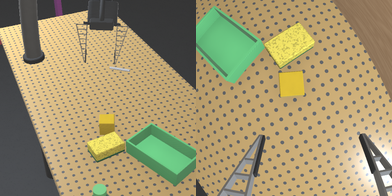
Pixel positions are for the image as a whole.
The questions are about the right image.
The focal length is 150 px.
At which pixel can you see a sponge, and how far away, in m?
[289, 45], 0.304 m

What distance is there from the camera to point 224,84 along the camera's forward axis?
336mm

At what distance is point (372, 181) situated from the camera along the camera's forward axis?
32.1cm

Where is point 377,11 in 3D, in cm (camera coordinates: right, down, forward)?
(37.4, -39.4, 52.2)

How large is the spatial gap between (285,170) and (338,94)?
0.22 meters

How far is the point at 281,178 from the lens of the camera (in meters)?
0.33

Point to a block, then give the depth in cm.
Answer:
[291,84], 28.7 cm

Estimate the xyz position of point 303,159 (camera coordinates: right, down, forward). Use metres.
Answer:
(0.021, 0.143, 0.326)

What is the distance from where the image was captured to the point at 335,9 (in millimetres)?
341

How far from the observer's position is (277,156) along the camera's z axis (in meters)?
0.33

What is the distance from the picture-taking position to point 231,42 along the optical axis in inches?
13.26

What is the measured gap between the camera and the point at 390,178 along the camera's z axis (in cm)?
32.0

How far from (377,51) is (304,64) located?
0.59 m

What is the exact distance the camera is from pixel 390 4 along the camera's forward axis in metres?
0.43

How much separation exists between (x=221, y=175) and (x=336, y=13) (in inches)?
20.46

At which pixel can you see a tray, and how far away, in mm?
[225,44], 337 mm
